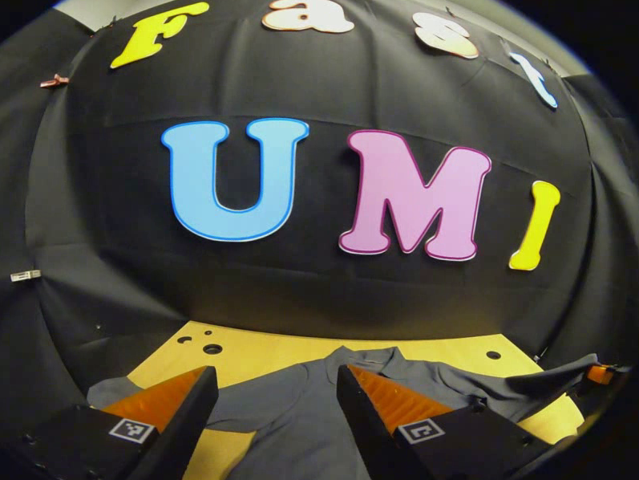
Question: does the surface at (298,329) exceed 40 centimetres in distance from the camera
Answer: yes

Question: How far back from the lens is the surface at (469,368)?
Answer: 55.5 centimetres

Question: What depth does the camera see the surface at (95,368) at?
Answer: 48.6 centimetres

